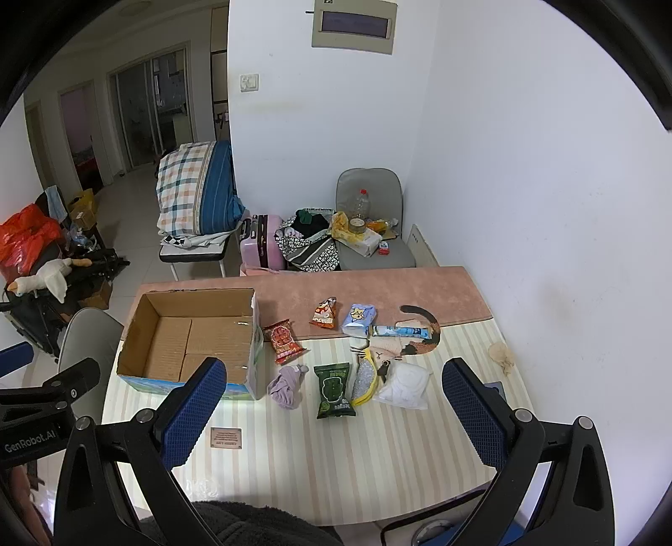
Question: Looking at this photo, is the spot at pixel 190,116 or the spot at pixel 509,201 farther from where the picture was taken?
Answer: Probably the spot at pixel 190,116.

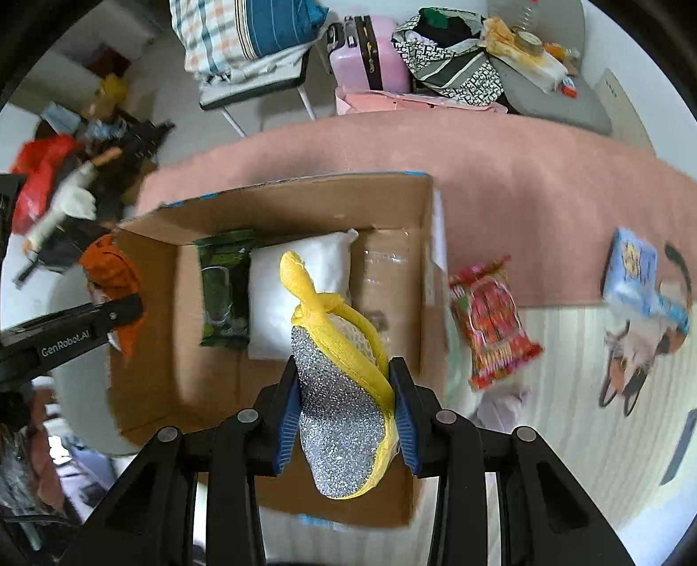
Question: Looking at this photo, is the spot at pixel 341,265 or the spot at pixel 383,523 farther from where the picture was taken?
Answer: Probably the spot at pixel 341,265.

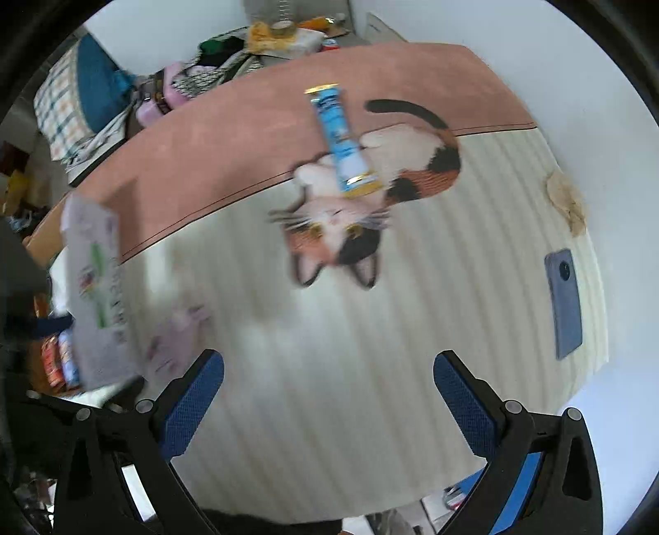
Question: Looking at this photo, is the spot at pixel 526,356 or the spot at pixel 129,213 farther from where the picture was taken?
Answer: Probably the spot at pixel 129,213.

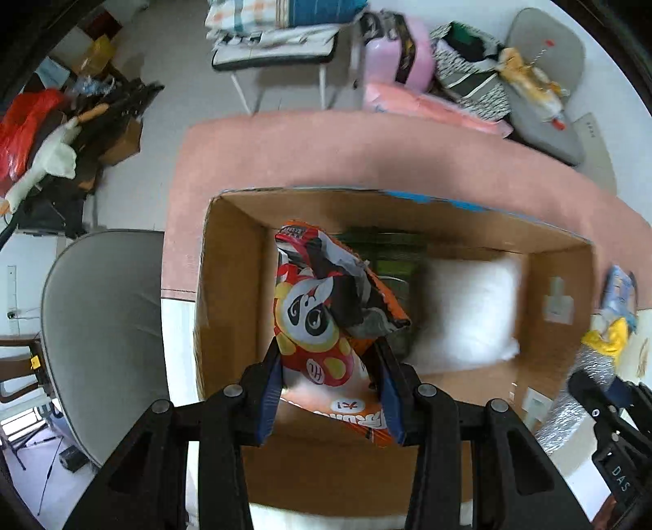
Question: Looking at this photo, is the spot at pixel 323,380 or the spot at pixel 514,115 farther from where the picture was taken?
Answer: Probably the spot at pixel 514,115.

